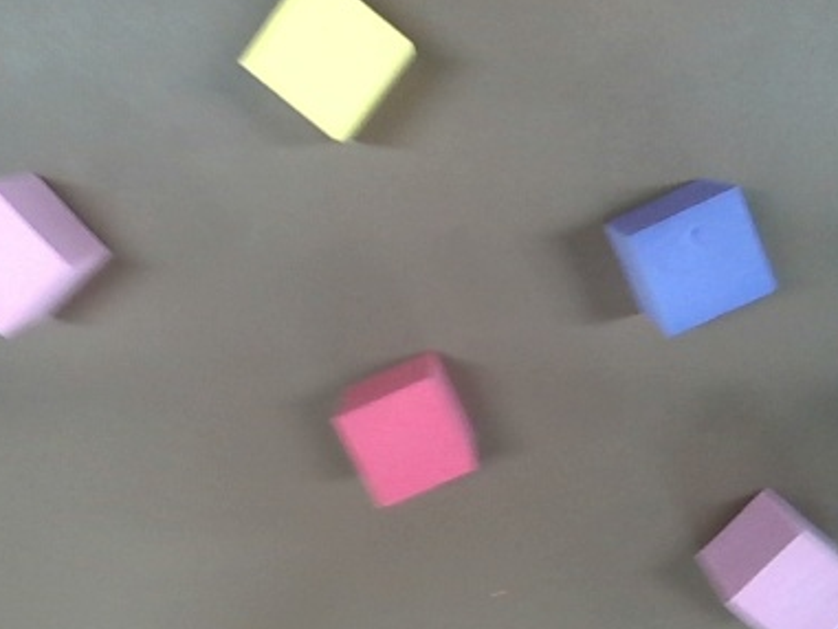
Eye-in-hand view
A crop window is centered on the yellow block at [326, 51]. To re-center it on the purple block at [770, 564], which way should it slide, right or left?
Answer:
right
If the yellow block at [326, 51] were nudged slightly to the right in the image, would the gap between it and the purple block at [770, 564] in the photo shrink?
Answer:
yes
